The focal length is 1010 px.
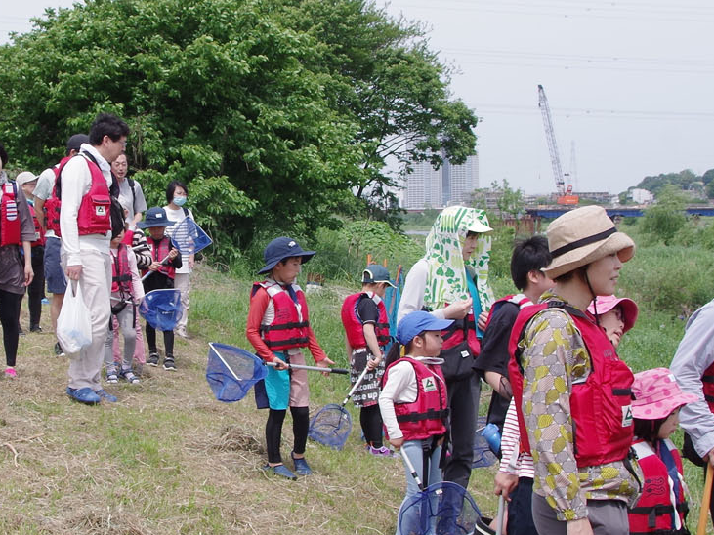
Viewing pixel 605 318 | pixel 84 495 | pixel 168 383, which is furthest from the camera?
pixel 168 383

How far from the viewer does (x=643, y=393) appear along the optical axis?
416 centimetres

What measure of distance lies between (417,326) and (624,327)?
2.32 meters

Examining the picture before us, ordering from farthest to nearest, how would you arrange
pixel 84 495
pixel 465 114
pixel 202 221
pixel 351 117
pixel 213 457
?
pixel 465 114, pixel 351 117, pixel 202 221, pixel 213 457, pixel 84 495

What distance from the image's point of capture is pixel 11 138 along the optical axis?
68.5 ft

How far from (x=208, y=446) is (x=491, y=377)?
276cm

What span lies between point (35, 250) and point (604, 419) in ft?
27.6

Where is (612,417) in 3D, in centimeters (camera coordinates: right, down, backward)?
(83, 50, -353)

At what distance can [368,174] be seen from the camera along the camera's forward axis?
32.1m

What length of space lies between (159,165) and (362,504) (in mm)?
14521

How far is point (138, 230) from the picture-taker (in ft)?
32.0

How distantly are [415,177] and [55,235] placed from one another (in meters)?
42.5

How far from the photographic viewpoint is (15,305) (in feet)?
27.6

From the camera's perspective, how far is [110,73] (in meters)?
20.3

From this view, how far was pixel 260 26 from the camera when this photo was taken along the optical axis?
881 inches

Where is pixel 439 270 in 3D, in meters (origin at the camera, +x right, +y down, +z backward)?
(0.53, 0.02, -6.93)

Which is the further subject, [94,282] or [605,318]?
[94,282]

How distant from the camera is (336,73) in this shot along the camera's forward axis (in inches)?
1693

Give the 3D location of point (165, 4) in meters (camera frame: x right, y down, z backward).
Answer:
(-4.06, -5.57, -21.03)

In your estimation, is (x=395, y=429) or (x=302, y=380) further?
(x=302, y=380)

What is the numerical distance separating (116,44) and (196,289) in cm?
697

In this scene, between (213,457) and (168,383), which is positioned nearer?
(213,457)

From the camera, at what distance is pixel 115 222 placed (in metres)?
8.32
